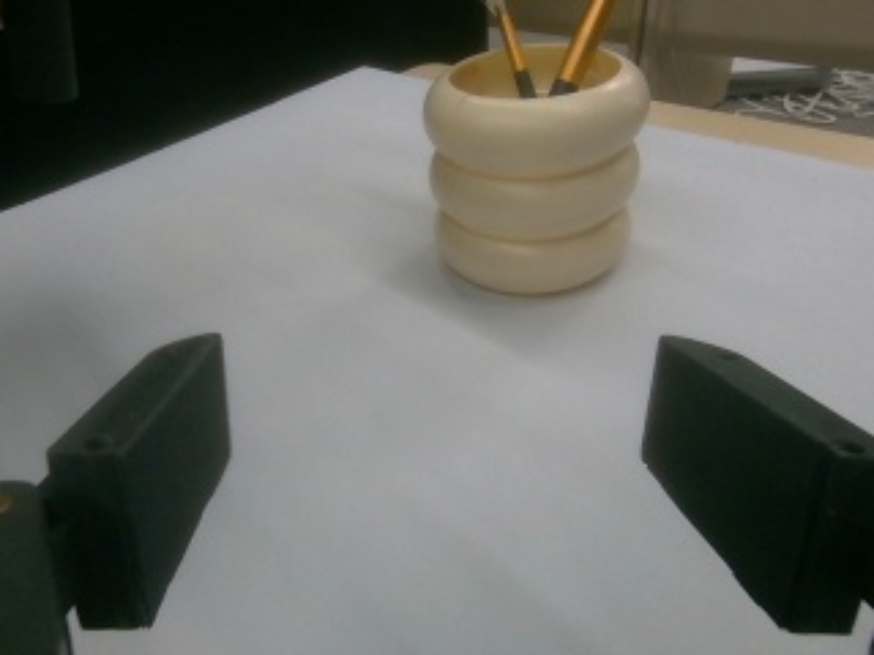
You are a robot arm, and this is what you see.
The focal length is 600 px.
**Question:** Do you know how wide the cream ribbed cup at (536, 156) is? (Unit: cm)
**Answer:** 9.4 cm

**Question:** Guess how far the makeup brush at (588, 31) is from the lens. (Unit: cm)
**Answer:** 27.7 cm

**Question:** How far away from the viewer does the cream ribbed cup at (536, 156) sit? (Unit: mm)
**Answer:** 249 mm

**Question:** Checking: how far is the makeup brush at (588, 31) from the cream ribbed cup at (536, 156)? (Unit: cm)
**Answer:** 8.0 cm

